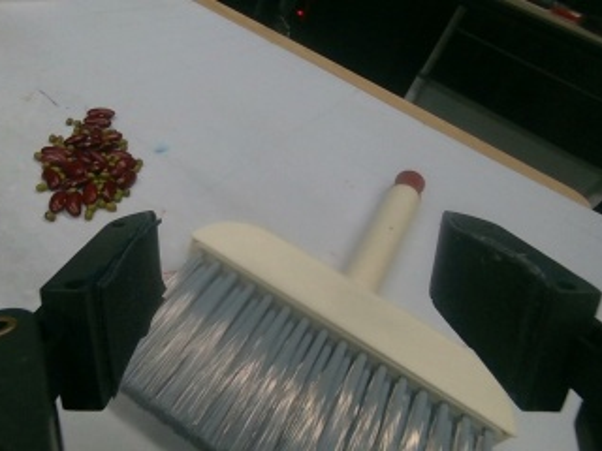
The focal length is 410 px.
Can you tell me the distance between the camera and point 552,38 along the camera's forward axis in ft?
3.185

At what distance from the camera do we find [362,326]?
20.1cm

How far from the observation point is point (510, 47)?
1438 mm

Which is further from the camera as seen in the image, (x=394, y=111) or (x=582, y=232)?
(x=394, y=111)

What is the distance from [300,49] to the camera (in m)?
0.549

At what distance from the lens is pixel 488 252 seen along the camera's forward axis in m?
0.085

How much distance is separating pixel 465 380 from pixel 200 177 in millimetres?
184

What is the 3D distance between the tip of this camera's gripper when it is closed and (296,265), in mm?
104

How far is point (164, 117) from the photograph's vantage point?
0.957 feet

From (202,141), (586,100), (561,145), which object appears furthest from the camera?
(561,145)

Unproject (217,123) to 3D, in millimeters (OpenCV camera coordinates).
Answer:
(-65, -79, 310)

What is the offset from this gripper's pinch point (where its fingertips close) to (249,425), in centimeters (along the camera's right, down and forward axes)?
(-1.9, 6.9, 4.4)

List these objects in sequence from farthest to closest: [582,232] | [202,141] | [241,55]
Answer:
[241,55] > [582,232] > [202,141]

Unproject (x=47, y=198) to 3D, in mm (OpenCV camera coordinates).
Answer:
(-132, -14, 200)

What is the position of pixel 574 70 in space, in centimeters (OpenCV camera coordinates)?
(86.9, -49.7, 138.5)

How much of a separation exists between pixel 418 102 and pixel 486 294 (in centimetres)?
170.4

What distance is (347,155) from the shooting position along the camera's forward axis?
342 mm

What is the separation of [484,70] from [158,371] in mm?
1639

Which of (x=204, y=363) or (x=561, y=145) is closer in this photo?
(x=204, y=363)

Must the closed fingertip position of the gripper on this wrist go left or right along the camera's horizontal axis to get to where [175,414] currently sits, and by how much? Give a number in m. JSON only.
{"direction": "left", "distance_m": 0.045}

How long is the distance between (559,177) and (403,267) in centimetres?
156.6

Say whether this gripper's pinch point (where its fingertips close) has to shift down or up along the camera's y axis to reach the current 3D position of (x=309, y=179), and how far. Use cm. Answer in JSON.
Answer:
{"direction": "up", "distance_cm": 4.2}

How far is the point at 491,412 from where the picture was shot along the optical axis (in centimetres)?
18.8

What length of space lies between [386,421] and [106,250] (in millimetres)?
150

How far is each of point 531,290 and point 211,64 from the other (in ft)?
1.216

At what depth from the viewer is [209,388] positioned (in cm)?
16.2
